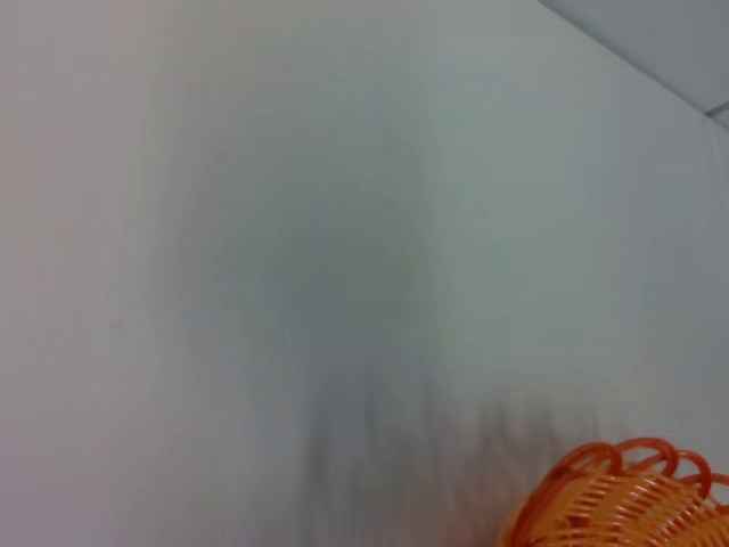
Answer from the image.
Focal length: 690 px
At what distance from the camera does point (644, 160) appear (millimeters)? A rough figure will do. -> About 398 mm.
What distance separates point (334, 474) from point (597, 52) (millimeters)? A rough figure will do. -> About 311 mm.
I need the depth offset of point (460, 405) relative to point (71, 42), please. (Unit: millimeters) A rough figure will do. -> About 52 mm.
